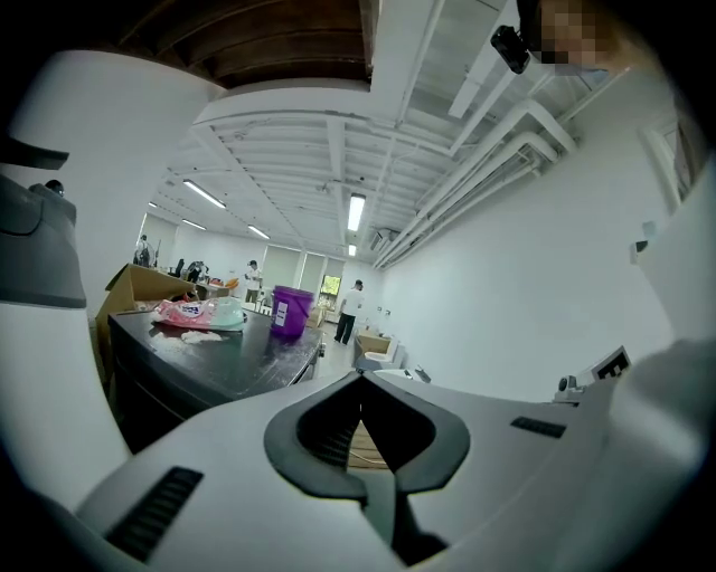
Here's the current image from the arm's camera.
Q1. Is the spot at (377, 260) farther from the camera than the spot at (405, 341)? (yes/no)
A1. Yes

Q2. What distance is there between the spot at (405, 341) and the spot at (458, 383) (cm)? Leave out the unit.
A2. 144

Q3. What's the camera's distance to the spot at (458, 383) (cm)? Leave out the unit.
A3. 133

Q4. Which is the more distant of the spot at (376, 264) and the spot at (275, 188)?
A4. spot at (376, 264)

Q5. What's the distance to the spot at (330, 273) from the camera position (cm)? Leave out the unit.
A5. 448

